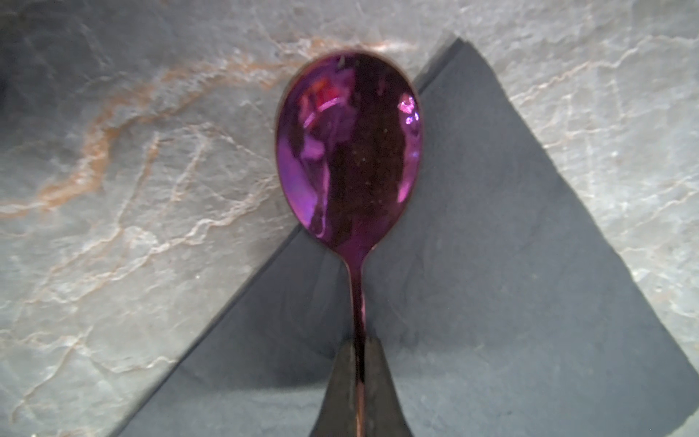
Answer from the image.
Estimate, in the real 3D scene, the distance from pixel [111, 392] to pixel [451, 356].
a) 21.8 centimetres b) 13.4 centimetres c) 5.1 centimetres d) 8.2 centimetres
b)
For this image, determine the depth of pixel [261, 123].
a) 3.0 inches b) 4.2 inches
a)
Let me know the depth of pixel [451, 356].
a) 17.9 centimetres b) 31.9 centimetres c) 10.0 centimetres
c)
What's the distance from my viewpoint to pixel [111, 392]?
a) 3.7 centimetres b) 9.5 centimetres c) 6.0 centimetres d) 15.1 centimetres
b)
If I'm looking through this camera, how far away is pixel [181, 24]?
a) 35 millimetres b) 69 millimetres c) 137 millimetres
b)
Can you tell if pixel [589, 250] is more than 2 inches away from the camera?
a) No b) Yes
b)
